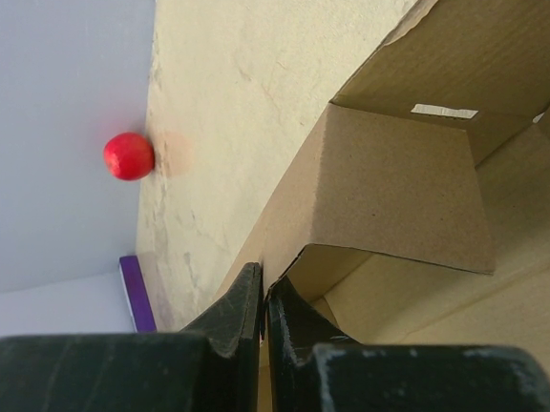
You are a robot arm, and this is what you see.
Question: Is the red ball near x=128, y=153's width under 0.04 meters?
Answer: No.

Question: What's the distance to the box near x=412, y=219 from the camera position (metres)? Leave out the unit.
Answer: 0.097

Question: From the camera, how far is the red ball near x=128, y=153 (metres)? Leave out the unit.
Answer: 0.583

